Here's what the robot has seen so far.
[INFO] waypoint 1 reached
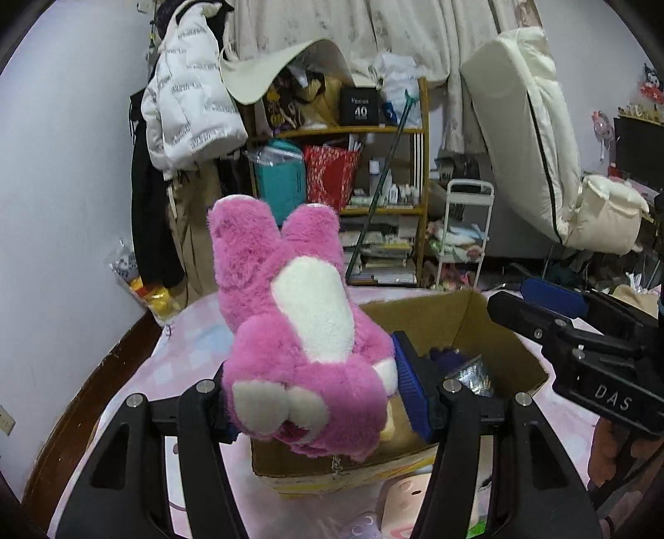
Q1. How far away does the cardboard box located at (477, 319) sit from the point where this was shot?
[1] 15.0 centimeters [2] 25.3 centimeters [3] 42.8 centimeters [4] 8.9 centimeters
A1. 2

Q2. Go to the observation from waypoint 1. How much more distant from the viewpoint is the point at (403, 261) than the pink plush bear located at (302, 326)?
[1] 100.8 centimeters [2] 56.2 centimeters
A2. 1

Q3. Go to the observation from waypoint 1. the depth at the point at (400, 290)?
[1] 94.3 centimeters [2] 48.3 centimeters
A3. 2

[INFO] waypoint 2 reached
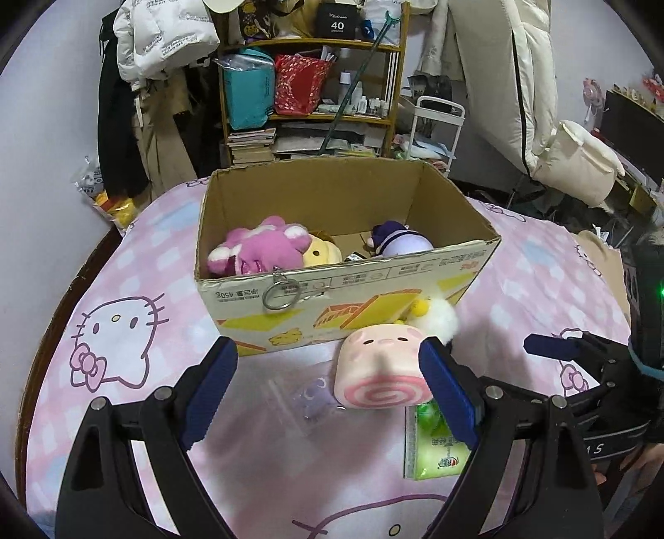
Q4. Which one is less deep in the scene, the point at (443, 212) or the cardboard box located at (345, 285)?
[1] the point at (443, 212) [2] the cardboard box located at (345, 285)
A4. 2

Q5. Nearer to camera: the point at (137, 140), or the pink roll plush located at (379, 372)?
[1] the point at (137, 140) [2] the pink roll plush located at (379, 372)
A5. 2

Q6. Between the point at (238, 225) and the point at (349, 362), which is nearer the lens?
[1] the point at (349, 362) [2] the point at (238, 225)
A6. 1

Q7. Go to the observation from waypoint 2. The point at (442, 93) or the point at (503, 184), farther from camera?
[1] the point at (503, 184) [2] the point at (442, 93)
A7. 1

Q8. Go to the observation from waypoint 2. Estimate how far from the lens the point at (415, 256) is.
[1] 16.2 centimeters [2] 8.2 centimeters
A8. 1

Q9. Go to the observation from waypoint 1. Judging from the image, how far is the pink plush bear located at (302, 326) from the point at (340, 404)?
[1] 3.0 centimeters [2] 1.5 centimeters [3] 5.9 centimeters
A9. 1

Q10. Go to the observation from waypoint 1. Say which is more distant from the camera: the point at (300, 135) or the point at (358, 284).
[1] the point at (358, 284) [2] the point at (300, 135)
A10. 1

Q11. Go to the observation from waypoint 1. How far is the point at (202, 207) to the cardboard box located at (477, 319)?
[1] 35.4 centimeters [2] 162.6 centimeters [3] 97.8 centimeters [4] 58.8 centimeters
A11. 3

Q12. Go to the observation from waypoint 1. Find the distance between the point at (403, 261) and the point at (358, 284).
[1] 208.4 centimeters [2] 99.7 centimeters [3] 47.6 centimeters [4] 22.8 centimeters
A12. 4

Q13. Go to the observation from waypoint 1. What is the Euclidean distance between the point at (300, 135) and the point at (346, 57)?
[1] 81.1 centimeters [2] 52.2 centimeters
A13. 2

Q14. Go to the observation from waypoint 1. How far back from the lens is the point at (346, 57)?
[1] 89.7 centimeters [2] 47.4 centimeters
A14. 1

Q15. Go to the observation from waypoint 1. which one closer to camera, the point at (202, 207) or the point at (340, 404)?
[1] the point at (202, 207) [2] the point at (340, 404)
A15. 2

